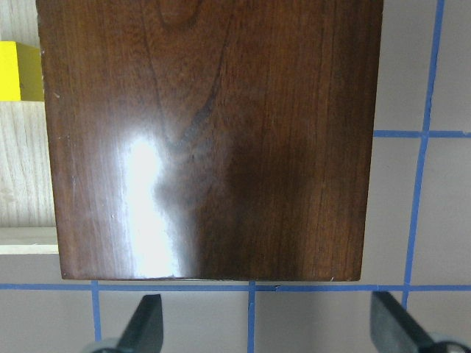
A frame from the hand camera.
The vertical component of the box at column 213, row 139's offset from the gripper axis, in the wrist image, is 75 millimetres up.
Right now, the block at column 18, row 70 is 286 millimetres from the gripper tips.
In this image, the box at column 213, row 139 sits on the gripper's left.
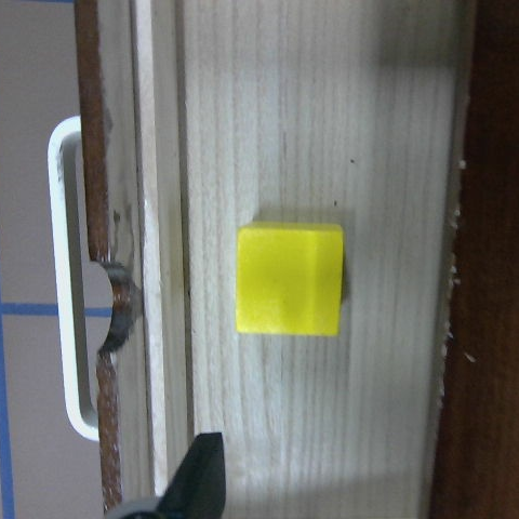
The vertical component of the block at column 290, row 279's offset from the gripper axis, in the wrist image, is 41 millimetres up.
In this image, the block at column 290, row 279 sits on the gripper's left.
